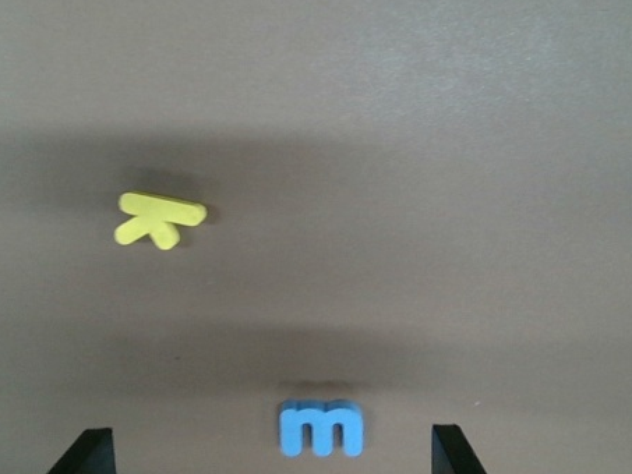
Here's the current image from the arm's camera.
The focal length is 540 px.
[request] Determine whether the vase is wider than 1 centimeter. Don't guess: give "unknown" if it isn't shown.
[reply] unknown
